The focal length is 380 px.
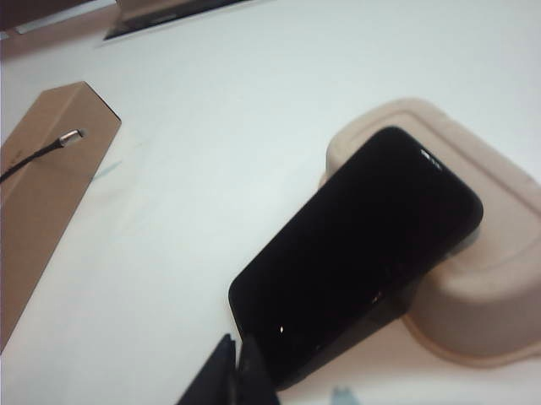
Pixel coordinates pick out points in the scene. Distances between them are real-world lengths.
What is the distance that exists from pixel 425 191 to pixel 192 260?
19.5 cm

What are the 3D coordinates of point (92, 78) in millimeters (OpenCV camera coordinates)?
(-278, -188, 587)

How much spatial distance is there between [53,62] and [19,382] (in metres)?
0.57

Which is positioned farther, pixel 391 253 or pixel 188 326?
pixel 188 326

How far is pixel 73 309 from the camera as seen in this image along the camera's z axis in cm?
32.8

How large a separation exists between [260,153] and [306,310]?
18.4 cm

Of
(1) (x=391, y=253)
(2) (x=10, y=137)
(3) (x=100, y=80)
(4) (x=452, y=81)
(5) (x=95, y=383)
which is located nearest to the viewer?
(1) (x=391, y=253)

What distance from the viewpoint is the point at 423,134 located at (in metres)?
0.25

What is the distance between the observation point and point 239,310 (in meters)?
0.26

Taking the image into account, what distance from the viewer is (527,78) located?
0.31 metres

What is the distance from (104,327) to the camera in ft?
1.00

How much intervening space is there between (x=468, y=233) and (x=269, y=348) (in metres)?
0.12

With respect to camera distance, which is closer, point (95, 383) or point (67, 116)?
point (95, 383)

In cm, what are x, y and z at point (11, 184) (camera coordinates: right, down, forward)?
(-24.2, -1.6, 35.4)

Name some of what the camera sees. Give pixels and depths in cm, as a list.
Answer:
- tray [499,279]: 18.0 cm

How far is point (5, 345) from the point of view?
330 mm

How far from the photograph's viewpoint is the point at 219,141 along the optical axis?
39.6cm

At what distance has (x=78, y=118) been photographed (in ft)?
1.39
